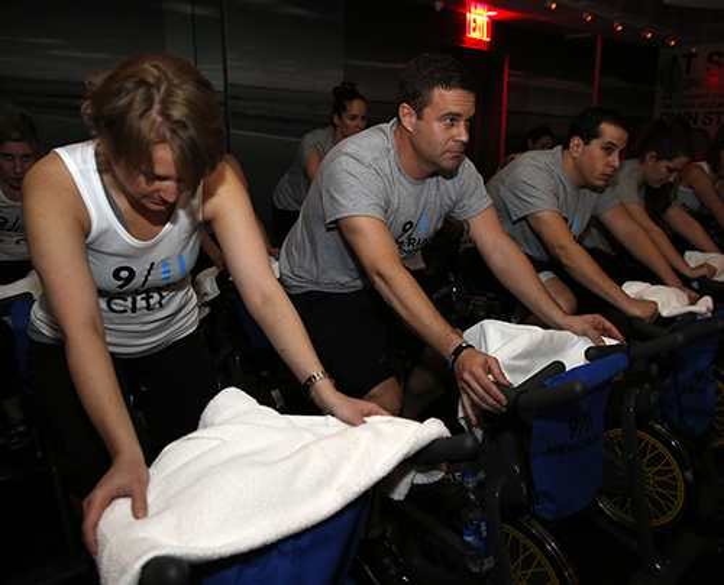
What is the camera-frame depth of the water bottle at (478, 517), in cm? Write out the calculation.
Opposite edges: (467, 471), (484, 573)
Real size across the line of sight ~ 26.4 cm
Size in the image = sqrt((484 - 467)**2 + (573 - 471)**2) = 103 px
Focal length ~ 580 px
Depth = focal length * real size / size in the image = 580 * 26.4 / 103 = 148.7 cm
